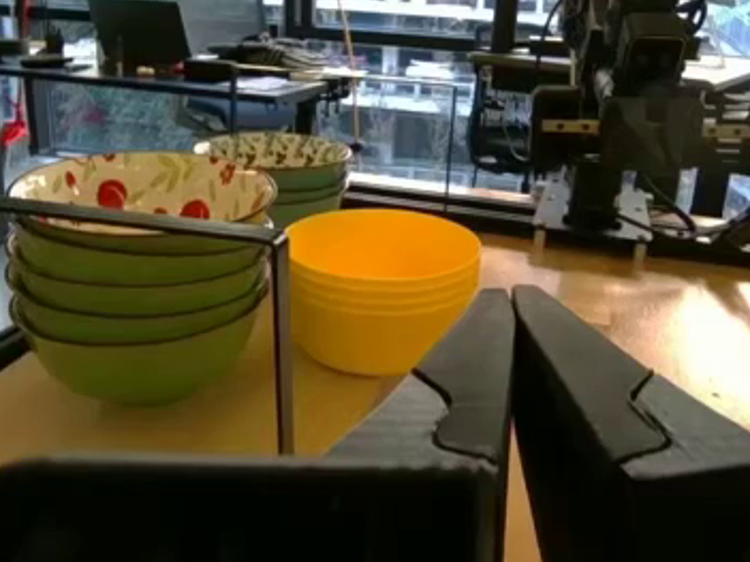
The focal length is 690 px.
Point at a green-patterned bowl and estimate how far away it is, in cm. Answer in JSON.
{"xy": [77, 263], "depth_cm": 29.2}
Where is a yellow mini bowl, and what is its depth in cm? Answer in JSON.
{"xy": [400, 251], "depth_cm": 45.6}
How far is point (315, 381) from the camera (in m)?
0.390
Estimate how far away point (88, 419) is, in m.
0.343
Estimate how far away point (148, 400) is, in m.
0.334
